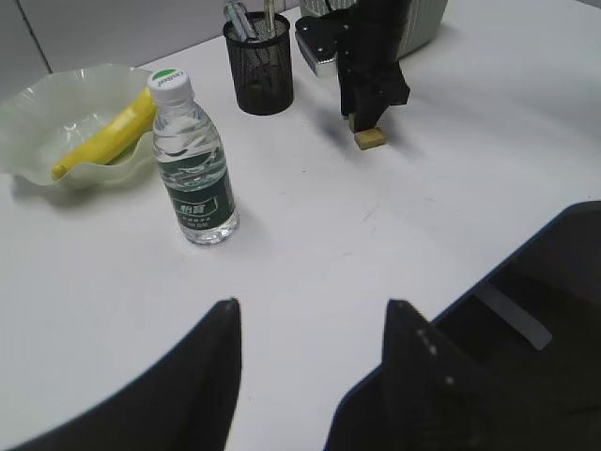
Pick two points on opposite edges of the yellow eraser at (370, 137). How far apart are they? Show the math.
Actual span ≈ 3.4 cm
Edges: (356, 142), (384, 134)
Apparent span = sqrt((384 - 356)^2 + (142 - 134)^2) = 29 px
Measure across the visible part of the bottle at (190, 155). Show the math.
Actual span ≈ 5.5 cm
Edges: (157, 164), (222, 147)
Apparent span = sqrt((222 - 157)^2 + (164 - 147)^2) = 67 px
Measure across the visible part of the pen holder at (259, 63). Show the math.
Actual span ≈ 7.3 cm
Edges: (230, 65), (290, 62)
Apparent span = sqrt((290 - 230)^2 + (65 - 62)^2) = 60 px
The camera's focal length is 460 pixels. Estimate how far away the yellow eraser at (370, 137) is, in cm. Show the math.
Distance = focal length * actual span / apparent span = 460 * 3.4 / 29 = 53.9 cm
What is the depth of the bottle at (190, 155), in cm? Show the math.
Distance = focal length * actual span / apparent span = 460 * 5.5 / 67 = 37.8 cm
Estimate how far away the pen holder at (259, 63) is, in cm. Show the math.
Distance = focal length * actual span / apparent span = 460 * 7.3 / 60 = 56.0 cm
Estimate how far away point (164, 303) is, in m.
0.411
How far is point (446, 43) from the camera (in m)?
0.695
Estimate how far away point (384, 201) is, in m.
0.482
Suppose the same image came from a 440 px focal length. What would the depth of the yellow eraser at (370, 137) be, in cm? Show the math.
Distance = focal length * actual span / apparent span = 440 * 3.4 / 29 = 51.6 cm
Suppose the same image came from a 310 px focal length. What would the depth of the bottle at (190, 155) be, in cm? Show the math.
Distance = focal length * actual span / apparent span = 310 * 5.5 / 67 = 25.4 cm
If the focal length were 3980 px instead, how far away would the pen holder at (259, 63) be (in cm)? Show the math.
Distance = focal length * actual span / apparent span = 3980 * 7.3 / 60 = 484.2 cm
